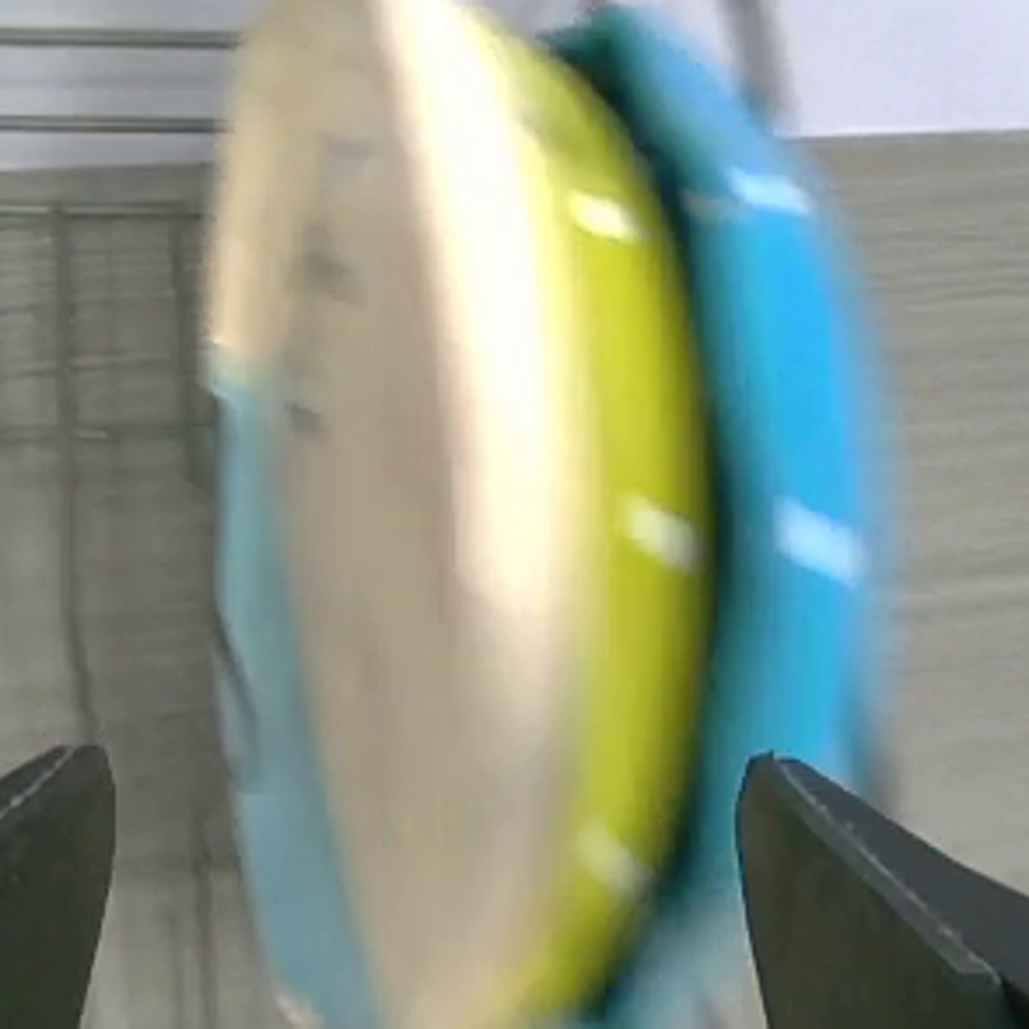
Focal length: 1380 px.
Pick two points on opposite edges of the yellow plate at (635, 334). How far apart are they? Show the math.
True size ≈ 13.5 cm
Opposite edges: (600, 102), (607, 973)
Apparent size = √((607 - 600)² + (973 - 102)²) = 871 px
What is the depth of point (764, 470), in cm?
18.5
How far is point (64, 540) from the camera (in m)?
0.359
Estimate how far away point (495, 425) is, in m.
0.169
